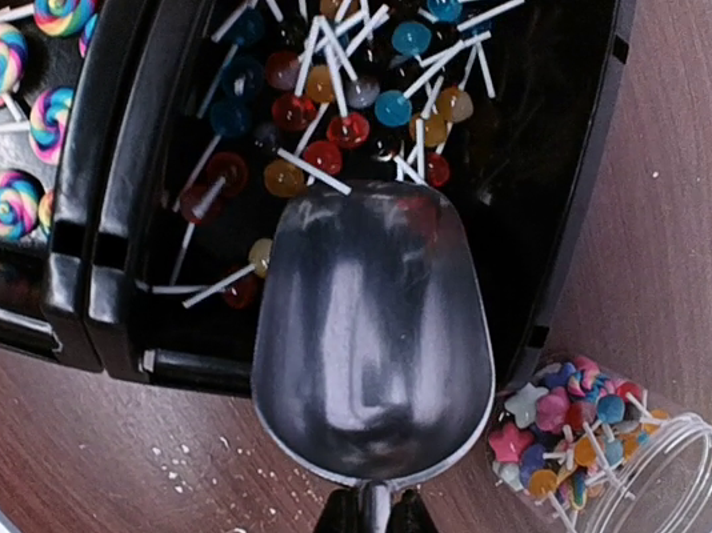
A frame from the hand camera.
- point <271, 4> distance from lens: 13.5 centimetres.
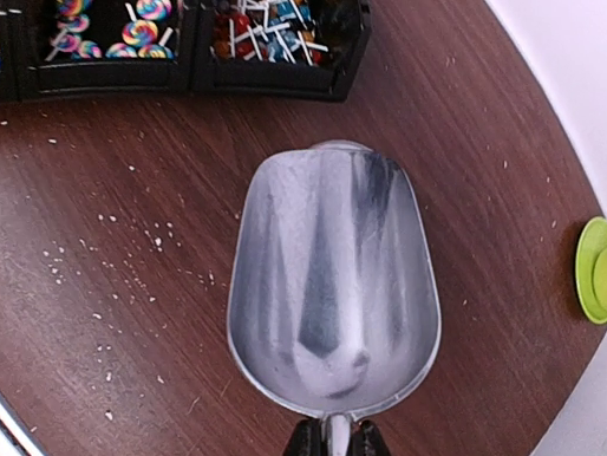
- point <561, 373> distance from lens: 43.3 centimetres.
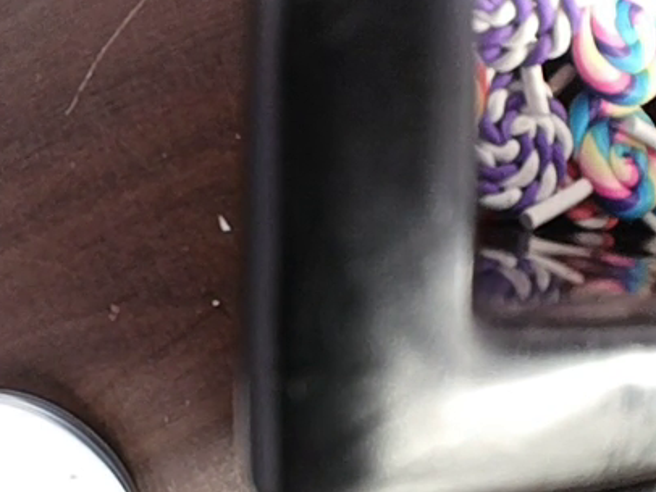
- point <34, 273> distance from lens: 13.7 centimetres.
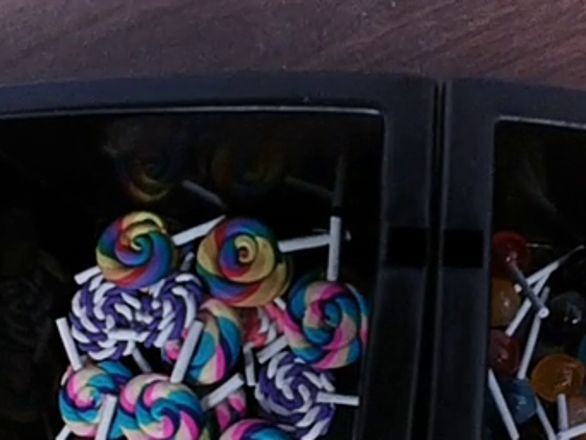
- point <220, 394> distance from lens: 15.8 centimetres.
